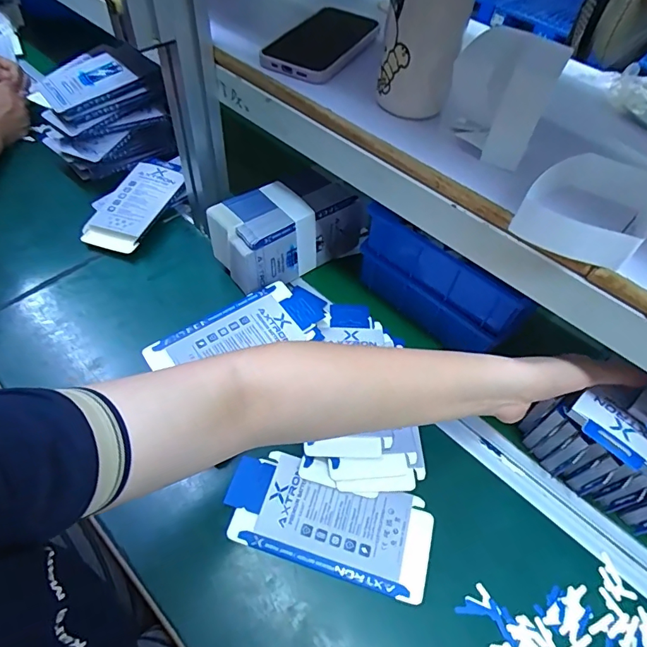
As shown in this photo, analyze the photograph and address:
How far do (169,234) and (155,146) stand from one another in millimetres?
174

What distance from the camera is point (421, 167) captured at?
1.191ft

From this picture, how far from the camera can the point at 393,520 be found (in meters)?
0.416

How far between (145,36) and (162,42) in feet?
0.076

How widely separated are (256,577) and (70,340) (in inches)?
13.35

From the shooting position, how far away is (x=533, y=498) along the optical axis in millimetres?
439

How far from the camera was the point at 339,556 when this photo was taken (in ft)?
1.304

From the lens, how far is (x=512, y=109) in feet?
1.079

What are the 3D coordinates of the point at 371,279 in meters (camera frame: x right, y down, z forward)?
(0.061, -0.056, 0.572)

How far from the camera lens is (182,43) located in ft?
1.431

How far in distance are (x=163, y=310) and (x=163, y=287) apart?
0.032 m

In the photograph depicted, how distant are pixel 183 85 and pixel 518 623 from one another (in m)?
0.607

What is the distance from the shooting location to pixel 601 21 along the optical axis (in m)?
0.841

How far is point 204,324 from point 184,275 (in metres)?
0.121

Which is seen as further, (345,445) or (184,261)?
(184,261)

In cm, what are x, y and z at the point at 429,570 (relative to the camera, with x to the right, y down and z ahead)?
(9.2, 21.5, 39.3)

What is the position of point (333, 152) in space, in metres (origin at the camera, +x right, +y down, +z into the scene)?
(0.010, -0.163, 0.429)

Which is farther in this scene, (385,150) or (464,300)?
(464,300)

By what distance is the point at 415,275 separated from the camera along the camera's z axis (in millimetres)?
509

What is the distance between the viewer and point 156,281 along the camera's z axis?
57.9 cm

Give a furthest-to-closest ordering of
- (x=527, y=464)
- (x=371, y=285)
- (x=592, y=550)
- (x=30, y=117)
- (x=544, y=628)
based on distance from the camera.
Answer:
(x=30, y=117) → (x=371, y=285) → (x=527, y=464) → (x=592, y=550) → (x=544, y=628)

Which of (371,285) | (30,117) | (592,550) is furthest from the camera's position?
(30,117)
